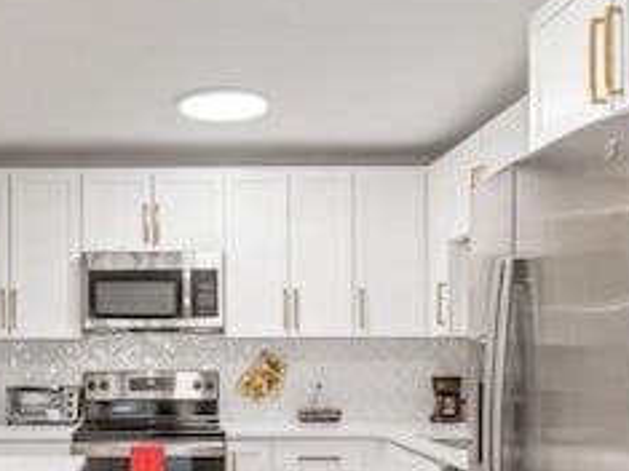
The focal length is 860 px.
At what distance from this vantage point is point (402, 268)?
464 cm

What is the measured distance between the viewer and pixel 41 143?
176 inches

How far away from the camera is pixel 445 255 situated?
4403 millimetres

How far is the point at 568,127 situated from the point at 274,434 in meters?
2.32

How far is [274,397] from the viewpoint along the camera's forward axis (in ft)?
15.7

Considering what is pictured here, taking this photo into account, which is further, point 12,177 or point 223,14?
point 12,177

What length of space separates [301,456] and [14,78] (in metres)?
2.20

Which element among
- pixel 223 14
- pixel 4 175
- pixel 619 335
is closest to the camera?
pixel 619 335

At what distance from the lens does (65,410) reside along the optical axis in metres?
4.45

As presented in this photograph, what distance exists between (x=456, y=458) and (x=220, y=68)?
5.73 feet

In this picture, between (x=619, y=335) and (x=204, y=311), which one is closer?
(x=619, y=335)

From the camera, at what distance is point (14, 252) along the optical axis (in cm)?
432

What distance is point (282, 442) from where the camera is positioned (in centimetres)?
417

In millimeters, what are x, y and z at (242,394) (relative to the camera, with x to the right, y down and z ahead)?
(-413, 898, 4748)

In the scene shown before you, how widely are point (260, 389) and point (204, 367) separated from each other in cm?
34

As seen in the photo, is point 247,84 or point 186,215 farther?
point 186,215

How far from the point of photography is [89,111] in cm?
393

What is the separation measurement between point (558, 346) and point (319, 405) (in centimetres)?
309

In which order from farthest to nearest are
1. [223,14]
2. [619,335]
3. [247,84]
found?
[247,84] → [223,14] → [619,335]

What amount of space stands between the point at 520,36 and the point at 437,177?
4.43 feet

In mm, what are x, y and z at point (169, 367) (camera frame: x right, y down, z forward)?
(-813, 740, 4682)

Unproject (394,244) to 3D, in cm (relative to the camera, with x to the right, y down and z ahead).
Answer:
(40, 7, 465)

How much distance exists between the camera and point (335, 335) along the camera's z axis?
4.57 meters
